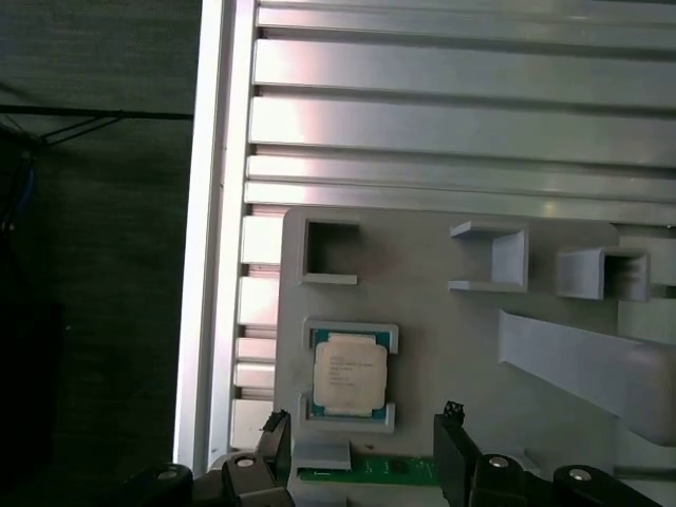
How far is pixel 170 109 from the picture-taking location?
1.136 m

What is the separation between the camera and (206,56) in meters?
0.277

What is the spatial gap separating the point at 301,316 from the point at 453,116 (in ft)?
0.541

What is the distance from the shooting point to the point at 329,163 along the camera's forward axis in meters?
0.276

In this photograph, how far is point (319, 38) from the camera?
11.07 inches

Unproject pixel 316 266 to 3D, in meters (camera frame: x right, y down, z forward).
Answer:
(-0.013, 0.005, 0.267)

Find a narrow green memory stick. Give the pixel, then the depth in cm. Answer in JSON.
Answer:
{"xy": [370, 467], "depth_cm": 24.8}

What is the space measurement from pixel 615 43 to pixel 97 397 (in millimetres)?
1258

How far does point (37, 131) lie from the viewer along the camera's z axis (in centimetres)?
106.9

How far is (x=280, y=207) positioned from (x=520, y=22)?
203 mm

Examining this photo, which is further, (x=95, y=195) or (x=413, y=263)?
(x=95, y=195)

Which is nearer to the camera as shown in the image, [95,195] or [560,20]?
[560,20]

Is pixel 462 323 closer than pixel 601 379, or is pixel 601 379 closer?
pixel 601 379

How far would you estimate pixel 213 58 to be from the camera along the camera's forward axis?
27.6 centimetres

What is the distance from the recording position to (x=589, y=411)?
0.266 metres

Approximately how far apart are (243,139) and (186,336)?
134 millimetres

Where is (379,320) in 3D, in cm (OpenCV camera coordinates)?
(2.7, 3.9, 26.6)

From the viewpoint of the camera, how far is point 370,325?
25.4cm
